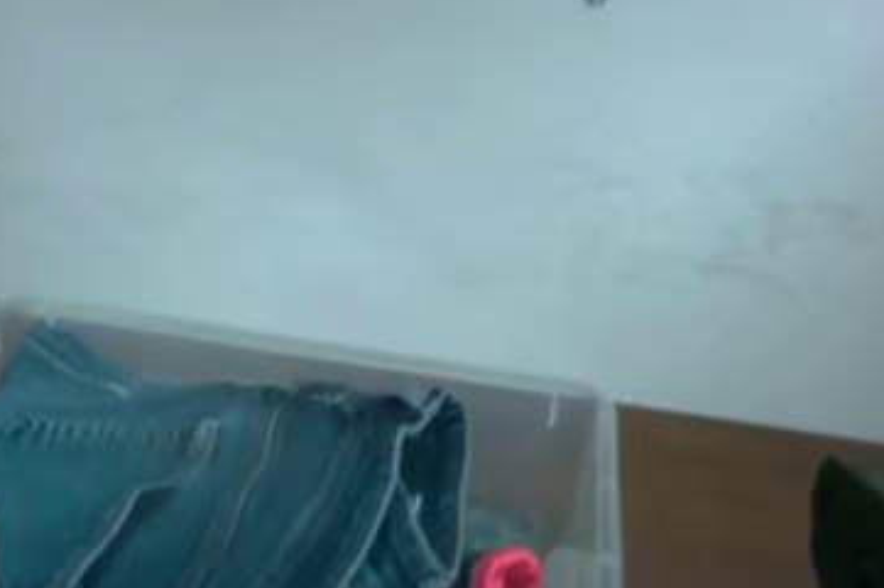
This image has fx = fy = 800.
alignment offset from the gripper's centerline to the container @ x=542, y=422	Right by 9.5 centimeters, then down by 21.6 centimeters.
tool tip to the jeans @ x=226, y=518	30.4 centimeters.
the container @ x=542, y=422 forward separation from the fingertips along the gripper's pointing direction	28.8 centimeters.
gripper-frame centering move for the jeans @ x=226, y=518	Left by 6.9 centimeters, then down by 20.9 centimeters.
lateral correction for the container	Right.
